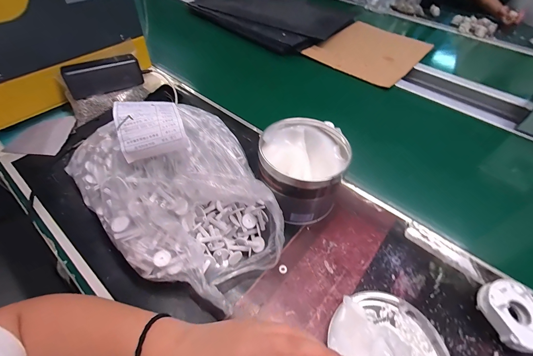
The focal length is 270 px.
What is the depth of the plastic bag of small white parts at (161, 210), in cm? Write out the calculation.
Endpoints: (100, 127), (232, 314)
True size ≈ 29.5 cm
Size in the image = √((232 - 100)² + (314 - 127)²) = 229 px
Distance from the camera = focal length · true size / size in the image = 270 · 29.5 / 229 = 34.8 cm
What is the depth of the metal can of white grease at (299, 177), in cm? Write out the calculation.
Endpoints: (302, 116), (302, 225)
True size ≈ 16.5 cm
Size in the image = 225 - 116 = 109 px
Distance from the camera = focal length · true size / size in the image = 270 · 16.5 / 109 = 40.9 cm
